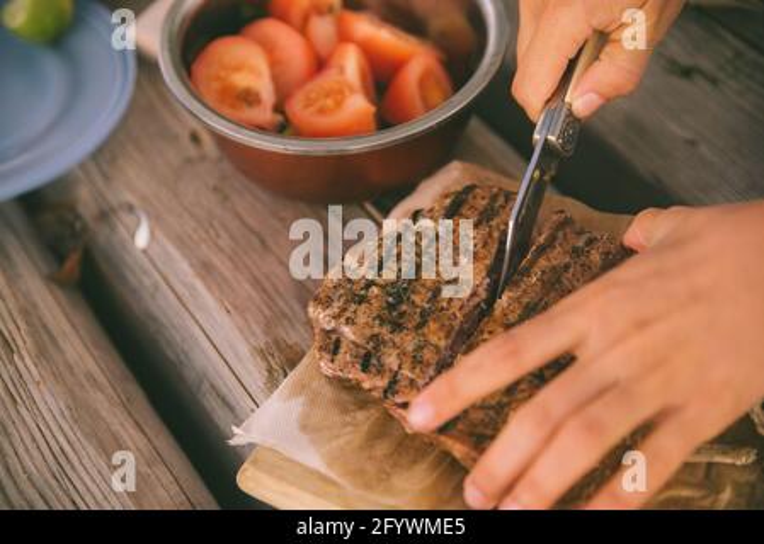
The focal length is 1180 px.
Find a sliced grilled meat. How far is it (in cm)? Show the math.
Pixel: (410, 308)
Opposite edges: (344, 378), (513, 194)
Apparent size = sqrt((513 - 344)^2 + (378 - 194)^2) = 250 px
Actual size: about 11.1 cm
Distance from the camera = focal length * actual size / apparent size = 1180 * 11.1 / 250 = 52.4 cm
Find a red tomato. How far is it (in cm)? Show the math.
Pixel: (382, 43)
Opposite edges: (339, 21), (439, 55)
Apparent size = sqrt((439 - 339)^2 + (55 - 21)^2) = 106 px
Actual size: about 5.7 cm
Distance from the camera = focal length * actual size / apparent size = 1180 * 5.7 / 106 = 63.5 cm
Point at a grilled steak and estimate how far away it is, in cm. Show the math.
Pixel: (450, 328)
Opposite edges: (330, 376), (610, 237)
Apparent size = sqrt((610 - 330)^2 + (376 - 237)^2) = 313 px
Actual size: about 13.9 cm
Distance from the camera = focal length * actual size / apparent size = 1180 * 13.9 / 313 = 52.4 cm
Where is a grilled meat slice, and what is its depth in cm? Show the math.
Pixel: (518, 305)
Opposite edges: (388, 410), (616, 243)
Apparent size = sqrt((616 - 388)^2 + (410 - 243)^2) = 283 px
Actual size: about 12.6 cm
Distance from the camera = focal length * actual size / apparent size = 1180 * 12.6 / 283 = 52.5 cm
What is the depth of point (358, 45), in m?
0.64
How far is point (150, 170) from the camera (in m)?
0.66
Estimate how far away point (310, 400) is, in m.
0.54
